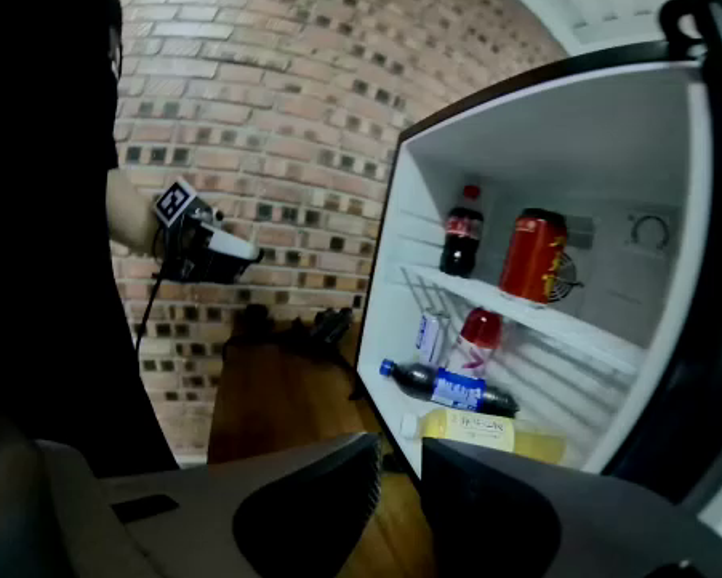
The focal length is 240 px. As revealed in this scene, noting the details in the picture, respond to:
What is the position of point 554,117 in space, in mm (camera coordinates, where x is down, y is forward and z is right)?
(-166, 155, 166)

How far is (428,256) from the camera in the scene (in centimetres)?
39.9

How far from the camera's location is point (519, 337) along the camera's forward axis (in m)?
0.31

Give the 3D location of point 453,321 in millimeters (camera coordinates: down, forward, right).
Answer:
(56, 406, 165)

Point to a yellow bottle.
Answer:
(485, 434)

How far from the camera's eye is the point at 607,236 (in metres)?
0.21

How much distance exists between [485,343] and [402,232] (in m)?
0.22

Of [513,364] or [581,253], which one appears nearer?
[581,253]

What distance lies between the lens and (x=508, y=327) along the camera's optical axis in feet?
1.08

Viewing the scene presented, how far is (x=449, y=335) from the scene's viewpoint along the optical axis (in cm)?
39.8

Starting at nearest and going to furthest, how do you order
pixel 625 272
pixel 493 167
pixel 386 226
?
pixel 625 272 < pixel 493 167 < pixel 386 226

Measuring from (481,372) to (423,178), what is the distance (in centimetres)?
32.9

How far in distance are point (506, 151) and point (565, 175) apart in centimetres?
8.3

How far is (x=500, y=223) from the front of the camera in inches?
14.47

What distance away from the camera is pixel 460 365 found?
0.36 m

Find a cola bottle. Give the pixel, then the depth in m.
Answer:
(461, 232), 0.360 m

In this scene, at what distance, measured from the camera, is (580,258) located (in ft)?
0.79

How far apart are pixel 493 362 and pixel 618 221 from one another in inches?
10.95

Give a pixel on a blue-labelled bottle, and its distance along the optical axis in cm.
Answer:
(455, 388), 31.0 cm

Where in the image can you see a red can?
(535, 253)

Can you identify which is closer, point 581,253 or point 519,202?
point 581,253
